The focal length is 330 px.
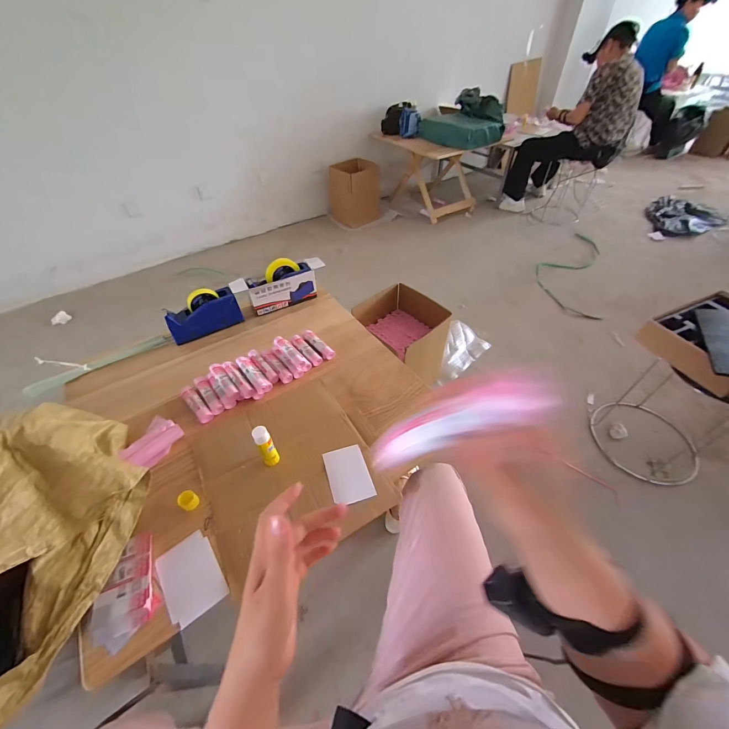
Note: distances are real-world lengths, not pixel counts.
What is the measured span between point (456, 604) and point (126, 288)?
97.02 inches

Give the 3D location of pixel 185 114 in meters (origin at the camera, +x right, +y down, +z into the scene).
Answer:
(-1.095, -1.531, 2.001)

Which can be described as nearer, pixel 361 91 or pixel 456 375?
pixel 456 375

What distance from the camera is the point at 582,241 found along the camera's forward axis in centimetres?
237.8

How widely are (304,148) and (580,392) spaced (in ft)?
7.612

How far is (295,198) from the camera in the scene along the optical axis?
7.950 feet

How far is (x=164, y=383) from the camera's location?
0.927 metres

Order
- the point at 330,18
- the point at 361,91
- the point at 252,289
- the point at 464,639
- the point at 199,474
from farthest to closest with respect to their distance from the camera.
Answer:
the point at 361,91, the point at 330,18, the point at 252,289, the point at 199,474, the point at 464,639

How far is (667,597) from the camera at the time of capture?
104.6cm

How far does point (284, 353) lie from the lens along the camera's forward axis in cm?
87.5

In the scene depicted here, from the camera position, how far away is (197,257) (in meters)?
2.336

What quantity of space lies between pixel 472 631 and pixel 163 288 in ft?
8.228

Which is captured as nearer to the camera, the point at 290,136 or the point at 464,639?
the point at 464,639

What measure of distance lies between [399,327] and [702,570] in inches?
48.82

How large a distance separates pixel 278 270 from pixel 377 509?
2.477ft

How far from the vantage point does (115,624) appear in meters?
0.517

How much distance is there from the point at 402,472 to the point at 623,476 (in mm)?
1014

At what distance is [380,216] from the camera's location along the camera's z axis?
264.0 centimetres

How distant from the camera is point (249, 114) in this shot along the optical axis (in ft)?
6.820

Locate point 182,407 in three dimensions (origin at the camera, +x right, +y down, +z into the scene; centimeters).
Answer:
(-45.6, 10.7, 82.0)

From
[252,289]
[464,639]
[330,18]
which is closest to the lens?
[464,639]

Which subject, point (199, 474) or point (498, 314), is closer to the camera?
point (199, 474)

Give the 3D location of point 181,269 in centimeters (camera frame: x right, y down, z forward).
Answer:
(-127.7, -66.7, 229.1)
